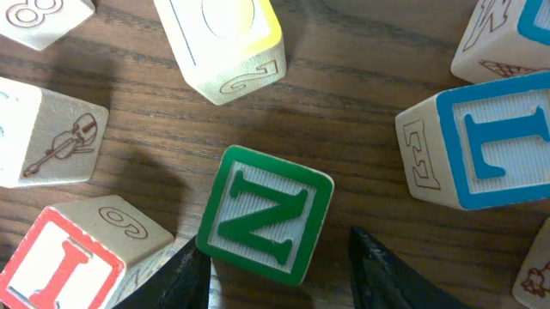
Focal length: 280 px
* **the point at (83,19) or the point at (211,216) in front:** the point at (211,216)
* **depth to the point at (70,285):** 0.08 metres
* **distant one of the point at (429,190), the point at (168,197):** the point at (168,197)
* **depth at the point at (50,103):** 0.08 metres
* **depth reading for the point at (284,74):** 0.10 metres
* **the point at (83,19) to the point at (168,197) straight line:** 0.08 metres
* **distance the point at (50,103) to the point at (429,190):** 0.12 metres
